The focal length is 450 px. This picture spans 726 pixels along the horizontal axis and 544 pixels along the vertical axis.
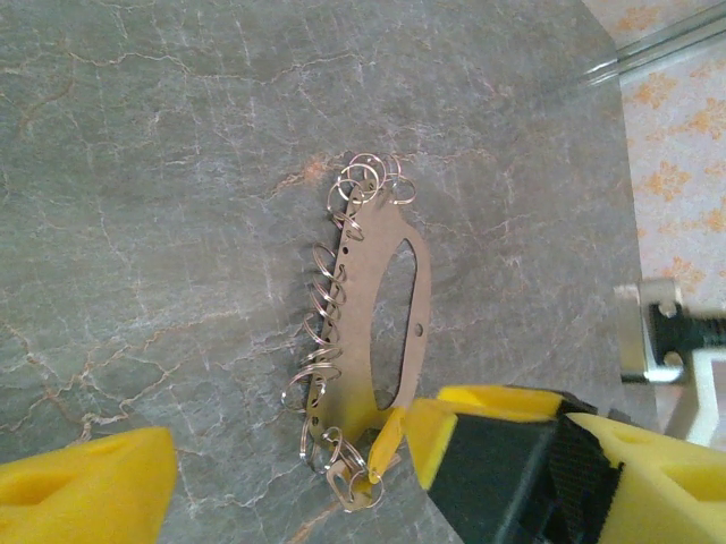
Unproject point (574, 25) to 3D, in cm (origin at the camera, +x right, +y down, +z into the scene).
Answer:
(26.8, -30.6, 54.6)

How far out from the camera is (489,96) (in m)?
0.375

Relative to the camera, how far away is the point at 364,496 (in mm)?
230

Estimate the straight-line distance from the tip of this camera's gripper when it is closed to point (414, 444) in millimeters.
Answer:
113

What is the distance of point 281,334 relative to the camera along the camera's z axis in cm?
21.1

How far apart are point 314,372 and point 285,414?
0.025 m

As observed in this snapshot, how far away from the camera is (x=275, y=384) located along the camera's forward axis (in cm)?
20.5

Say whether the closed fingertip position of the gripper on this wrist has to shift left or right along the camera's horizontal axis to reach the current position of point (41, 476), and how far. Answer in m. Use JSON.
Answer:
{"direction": "left", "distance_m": 0.052}

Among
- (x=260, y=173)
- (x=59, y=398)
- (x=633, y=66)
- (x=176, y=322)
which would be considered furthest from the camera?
(x=633, y=66)

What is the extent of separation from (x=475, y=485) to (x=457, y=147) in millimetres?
241

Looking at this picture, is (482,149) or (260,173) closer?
(260,173)

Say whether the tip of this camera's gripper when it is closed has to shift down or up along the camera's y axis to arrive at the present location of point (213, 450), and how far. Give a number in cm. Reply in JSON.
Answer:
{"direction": "down", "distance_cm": 3.8}

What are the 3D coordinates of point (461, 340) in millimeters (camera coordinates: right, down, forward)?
(71, 46, 307)

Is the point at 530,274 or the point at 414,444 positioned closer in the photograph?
the point at 414,444

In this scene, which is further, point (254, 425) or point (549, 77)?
point (549, 77)

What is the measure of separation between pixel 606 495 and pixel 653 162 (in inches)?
28.66

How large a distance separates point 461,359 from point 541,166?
9.12 inches

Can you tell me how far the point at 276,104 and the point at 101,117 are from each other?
84 mm

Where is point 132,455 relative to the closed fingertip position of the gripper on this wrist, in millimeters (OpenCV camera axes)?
(-41, -3, -15)

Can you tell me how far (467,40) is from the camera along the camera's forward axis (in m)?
0.363

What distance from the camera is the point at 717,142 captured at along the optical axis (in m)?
0.598

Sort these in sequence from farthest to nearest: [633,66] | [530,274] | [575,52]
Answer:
[633,66], [575,52], [530,274]

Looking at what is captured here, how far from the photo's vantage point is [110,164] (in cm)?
16.9

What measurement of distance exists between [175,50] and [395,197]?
14.3 cm

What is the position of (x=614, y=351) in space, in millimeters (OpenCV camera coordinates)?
(289, 89, 498)

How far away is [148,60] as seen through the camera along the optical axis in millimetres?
184

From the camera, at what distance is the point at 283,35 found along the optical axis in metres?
0.234
